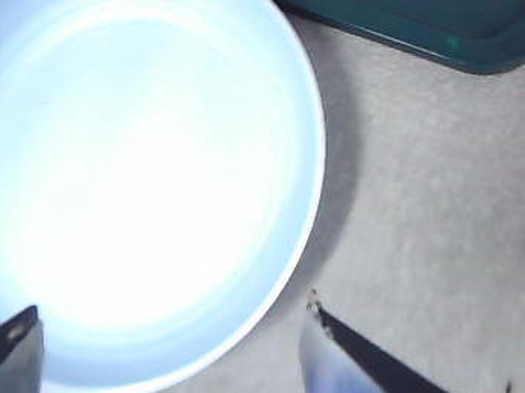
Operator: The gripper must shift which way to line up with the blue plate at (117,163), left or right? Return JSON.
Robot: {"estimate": "left"}
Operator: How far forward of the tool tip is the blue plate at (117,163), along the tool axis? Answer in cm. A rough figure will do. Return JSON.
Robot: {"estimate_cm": 20}
